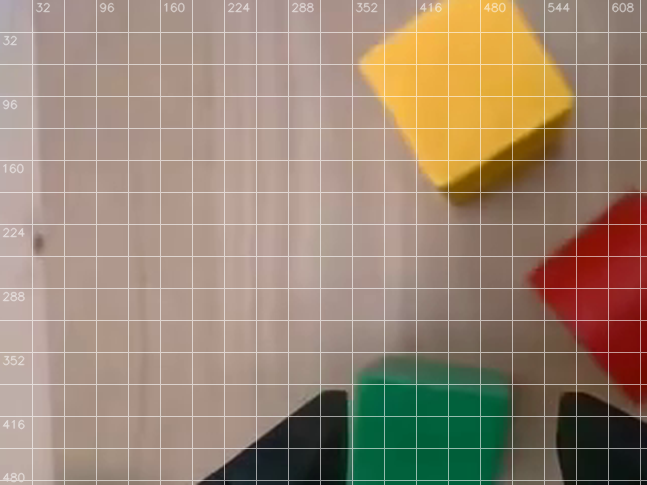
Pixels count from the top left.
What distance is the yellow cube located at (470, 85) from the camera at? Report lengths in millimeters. roughly 119 millimeters
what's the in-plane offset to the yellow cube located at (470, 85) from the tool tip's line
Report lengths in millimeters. right 4 millimeters, then up 54 millimeters
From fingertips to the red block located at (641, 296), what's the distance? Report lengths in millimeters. roughly 48 millimeters
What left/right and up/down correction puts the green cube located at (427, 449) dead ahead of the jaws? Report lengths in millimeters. left 3 millimeters, then down 11 millimeters
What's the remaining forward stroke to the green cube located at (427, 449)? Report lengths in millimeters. roughly 12 millimeters
